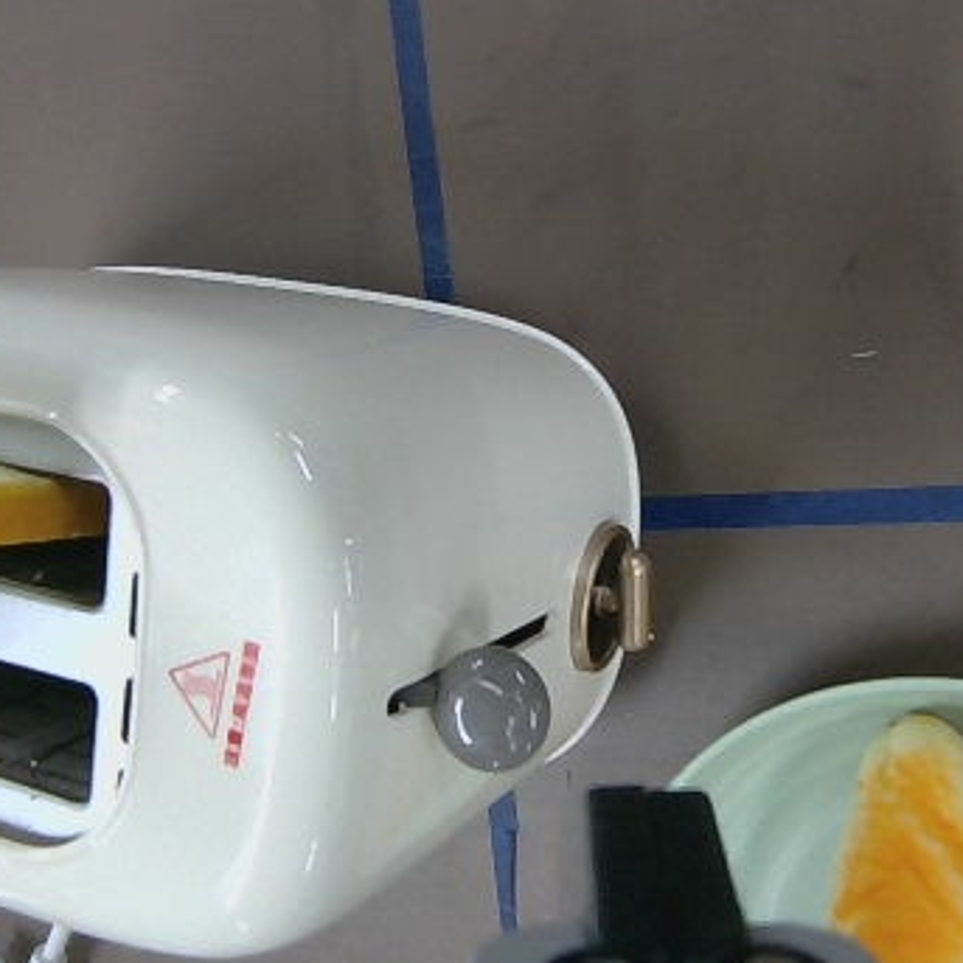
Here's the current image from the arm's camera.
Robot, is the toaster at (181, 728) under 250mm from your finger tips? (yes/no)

Yes.

